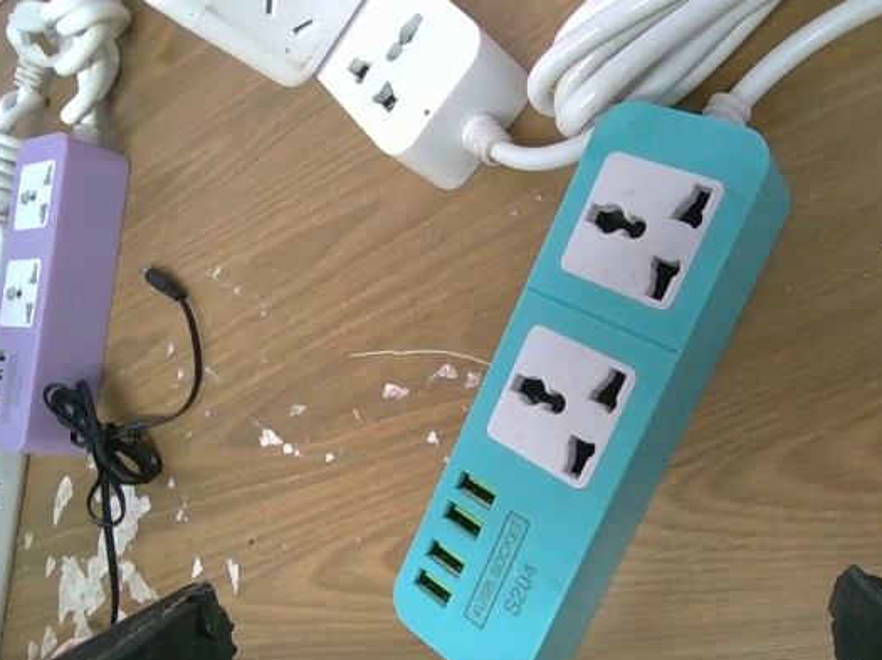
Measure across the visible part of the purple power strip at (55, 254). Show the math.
True size ~ 15.3 cm
Edges: (28, 452), (72, 138)
Apparent size = sqrt((72 - 28)**2 + (452 - 138)**2) = 317 px
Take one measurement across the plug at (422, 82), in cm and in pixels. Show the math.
True size ~ 4.7 cm
Edges: (376, 141), (472, 20)
Apparent size = sqrt((472 - 376)**2 + (141 - 20)**2) = 154 px
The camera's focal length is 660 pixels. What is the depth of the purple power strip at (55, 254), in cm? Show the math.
Distance from the camera = focal length * true size / apparent size = 660 * 15.3 / 317 = 31.9 cm
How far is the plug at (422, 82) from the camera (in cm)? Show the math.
Distance from the camera = focal length * true size / apparent size = 660 * 4.7 / 154 = 20.1 cm
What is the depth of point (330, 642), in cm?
24.2
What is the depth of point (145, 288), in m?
0.323
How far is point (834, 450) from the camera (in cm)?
16.6
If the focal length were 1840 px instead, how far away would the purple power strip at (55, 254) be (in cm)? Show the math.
Distance from the camera = focal length * true size / apparent size = 1840 * 15.3 / 317 = 88.8 cm
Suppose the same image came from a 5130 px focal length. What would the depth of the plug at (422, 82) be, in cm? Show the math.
Distance from the camera = focal length * true size / apparent size = 5130 * 4.7 / 154 = 156.6 cm
